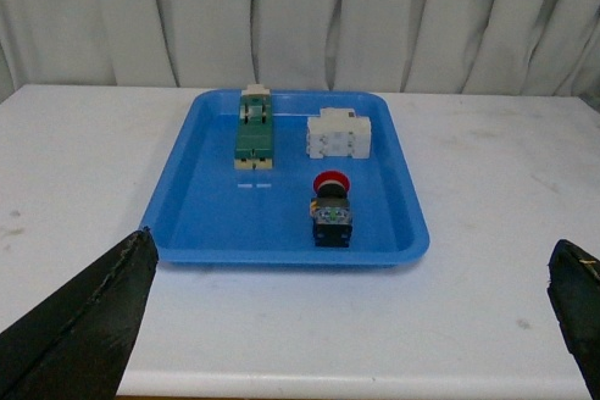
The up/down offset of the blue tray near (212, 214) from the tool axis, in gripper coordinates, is 25cm down.
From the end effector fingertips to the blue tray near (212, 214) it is 42cm.
